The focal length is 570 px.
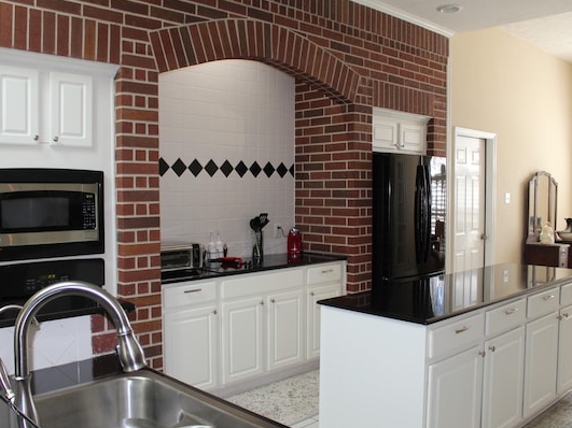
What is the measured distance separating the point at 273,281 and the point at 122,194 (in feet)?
4.36

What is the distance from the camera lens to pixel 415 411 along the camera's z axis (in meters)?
2.41

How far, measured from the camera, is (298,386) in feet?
13.1

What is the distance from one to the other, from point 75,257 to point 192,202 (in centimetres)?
127

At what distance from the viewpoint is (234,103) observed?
14.5 feet

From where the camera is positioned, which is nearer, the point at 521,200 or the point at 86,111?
the point at 86,111

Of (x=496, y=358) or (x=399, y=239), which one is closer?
(x=496, y=358)

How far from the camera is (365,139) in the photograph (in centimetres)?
461

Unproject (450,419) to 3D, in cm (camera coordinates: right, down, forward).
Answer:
(74, 93, 254)

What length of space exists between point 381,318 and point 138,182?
154 centimetres

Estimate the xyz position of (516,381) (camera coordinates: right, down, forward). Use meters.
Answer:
(1.24, 0.90, 3.05)

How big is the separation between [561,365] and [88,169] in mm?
3070

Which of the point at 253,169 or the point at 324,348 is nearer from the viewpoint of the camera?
the point at 324,348

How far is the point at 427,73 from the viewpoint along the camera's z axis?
17.2ft

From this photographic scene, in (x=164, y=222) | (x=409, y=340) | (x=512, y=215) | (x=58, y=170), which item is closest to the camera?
(x=409, y=340)

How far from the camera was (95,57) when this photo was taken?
295 cm

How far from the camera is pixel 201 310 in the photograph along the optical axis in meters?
3.58

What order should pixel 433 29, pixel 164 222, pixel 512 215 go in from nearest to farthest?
1. pixel 164 222
2. pixel 433 29
3. pixel 512 215

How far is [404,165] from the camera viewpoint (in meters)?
4.62

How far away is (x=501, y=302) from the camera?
2.87m

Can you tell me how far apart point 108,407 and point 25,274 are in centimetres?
150

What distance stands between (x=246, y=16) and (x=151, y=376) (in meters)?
2.77

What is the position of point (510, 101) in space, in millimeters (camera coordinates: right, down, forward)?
(2717, -1365, 6871)
